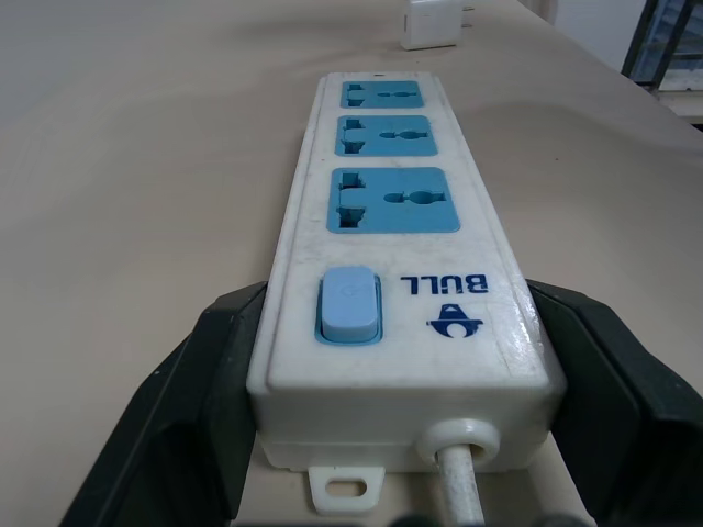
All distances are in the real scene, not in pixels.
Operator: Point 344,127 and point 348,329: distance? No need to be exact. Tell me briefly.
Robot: ~101 millimeters
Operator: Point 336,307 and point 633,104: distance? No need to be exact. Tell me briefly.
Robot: ~256 millimeters
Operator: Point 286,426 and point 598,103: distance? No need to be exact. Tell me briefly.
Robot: ~261 millimeters
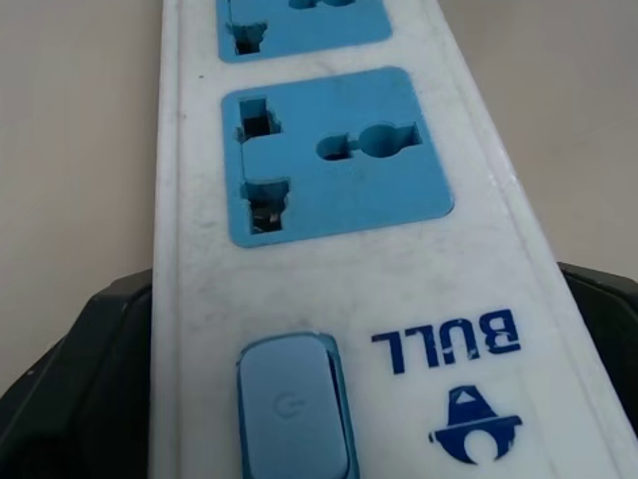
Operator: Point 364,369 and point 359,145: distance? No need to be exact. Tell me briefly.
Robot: ~38 millimeters
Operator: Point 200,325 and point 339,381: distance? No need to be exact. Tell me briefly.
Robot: ~20 millimeters
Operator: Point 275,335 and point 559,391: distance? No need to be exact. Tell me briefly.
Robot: ~36 millimeters
